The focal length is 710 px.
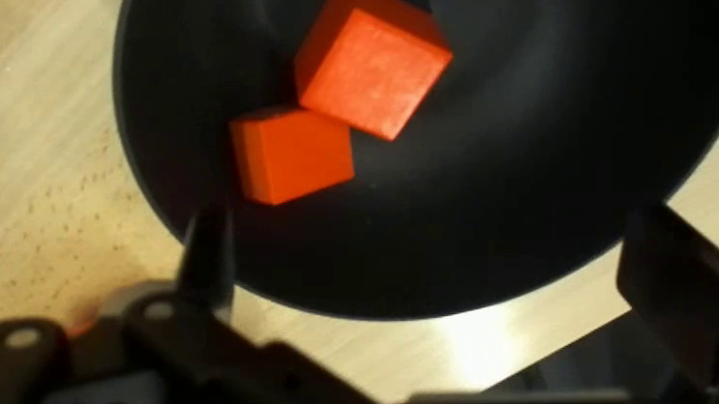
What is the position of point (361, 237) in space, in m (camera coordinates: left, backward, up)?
(0.000, -0.246, -0.012)

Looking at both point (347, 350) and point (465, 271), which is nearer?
point (465, 271)

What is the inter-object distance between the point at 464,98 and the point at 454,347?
154 millimetres

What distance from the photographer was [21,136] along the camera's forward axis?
25.1cm

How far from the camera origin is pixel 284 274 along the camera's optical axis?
222mm

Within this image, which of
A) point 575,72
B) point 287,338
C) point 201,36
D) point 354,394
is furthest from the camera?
point 287,338

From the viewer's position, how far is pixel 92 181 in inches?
10.52

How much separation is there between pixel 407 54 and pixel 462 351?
203 millimetres

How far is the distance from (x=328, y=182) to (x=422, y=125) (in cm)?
4.7

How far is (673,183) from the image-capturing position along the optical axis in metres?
0.212

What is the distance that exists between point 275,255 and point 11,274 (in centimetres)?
13.7

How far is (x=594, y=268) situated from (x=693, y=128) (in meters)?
0.146

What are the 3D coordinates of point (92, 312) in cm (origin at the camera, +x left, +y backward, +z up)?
(11.9, -31.1, -5.0)

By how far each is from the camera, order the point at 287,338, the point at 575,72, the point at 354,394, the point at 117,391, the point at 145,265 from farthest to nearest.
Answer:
the point at 287,338
the point at 145,265
the point at 575,72
the point at 117,391
the point at 354,394

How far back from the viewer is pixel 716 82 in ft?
0.653

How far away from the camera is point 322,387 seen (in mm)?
87

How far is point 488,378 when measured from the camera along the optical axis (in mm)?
387

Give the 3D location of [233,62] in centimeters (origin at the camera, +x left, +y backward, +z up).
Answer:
(4.0, -22.5, 4.5)

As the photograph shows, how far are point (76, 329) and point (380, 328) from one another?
0.465 ft

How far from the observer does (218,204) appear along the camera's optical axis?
21.7 cm

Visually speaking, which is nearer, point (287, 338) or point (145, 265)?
point (145, 265)

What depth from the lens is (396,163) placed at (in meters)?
0.262

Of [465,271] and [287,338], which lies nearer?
[465,271]
